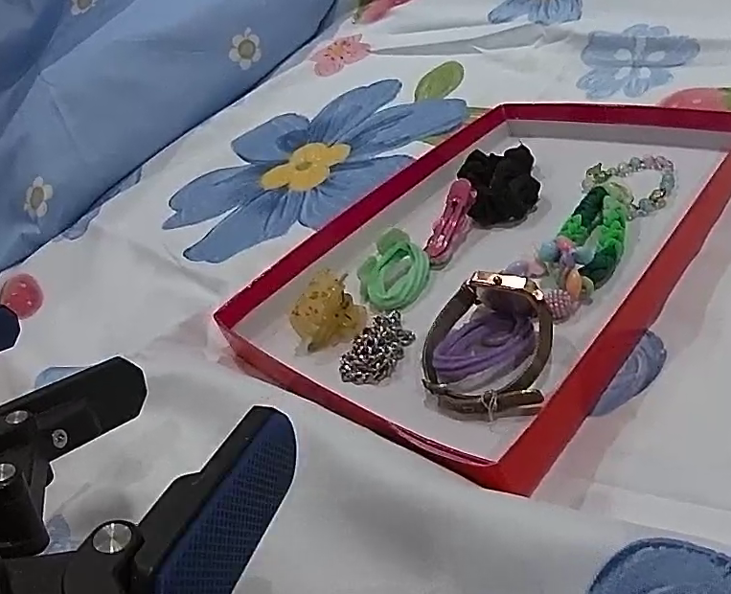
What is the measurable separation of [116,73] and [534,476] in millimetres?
664

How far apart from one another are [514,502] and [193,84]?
64.8 cm

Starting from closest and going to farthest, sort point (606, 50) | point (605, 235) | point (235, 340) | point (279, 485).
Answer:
point (279, 485) < point (605, 235) < point (235, 340) < point (606, 50)

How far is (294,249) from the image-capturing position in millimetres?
367

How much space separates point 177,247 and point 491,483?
36.7 centimetres

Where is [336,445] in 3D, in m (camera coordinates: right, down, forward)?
(-0.012, 0.054, 0.213)

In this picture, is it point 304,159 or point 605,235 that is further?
point 304,159

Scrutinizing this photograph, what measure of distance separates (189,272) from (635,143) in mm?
339

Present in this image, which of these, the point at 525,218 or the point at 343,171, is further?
the point at 343,171

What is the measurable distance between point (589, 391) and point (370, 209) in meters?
0.223

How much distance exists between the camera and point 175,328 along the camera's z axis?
1.197 ft

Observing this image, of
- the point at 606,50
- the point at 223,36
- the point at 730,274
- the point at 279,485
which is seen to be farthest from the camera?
the point at 223,36

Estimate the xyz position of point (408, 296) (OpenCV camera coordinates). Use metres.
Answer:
(0.024, 0.000, 0.323)

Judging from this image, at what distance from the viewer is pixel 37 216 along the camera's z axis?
23.20 inches

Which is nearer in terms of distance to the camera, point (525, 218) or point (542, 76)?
point (525, 218)

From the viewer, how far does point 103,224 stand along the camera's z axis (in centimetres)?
57.6

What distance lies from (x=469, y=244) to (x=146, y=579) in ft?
0.991

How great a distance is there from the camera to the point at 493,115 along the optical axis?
448 millimetres

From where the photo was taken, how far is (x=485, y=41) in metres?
0.553

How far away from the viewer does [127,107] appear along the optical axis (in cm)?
64.1

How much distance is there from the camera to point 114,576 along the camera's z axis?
0.233 ft

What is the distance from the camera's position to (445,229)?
35.1cm

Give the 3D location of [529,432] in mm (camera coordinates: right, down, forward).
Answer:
(53, 46, 188)
